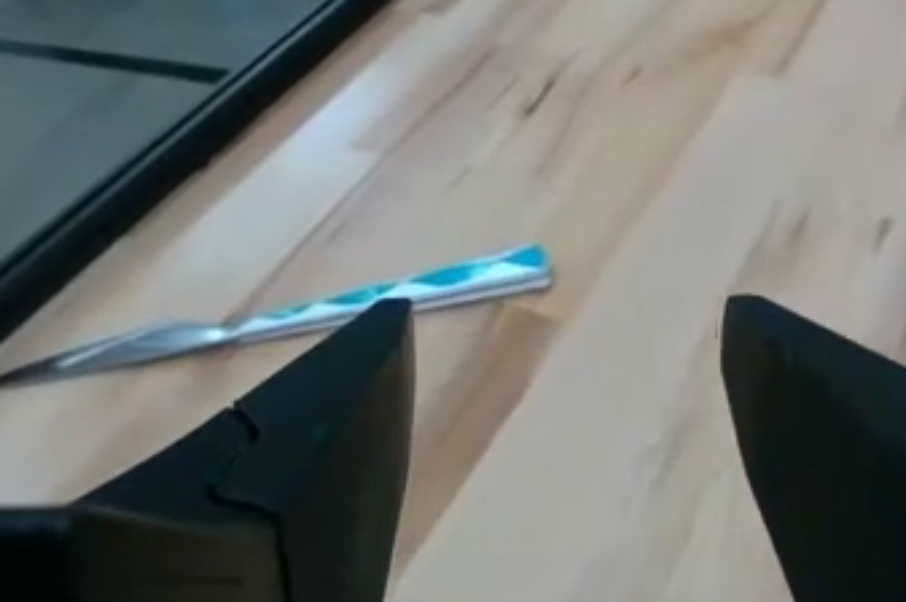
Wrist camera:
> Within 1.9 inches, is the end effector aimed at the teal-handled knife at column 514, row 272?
no
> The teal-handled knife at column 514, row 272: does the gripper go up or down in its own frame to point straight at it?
down
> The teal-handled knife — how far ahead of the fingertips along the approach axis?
around 7.3 inches
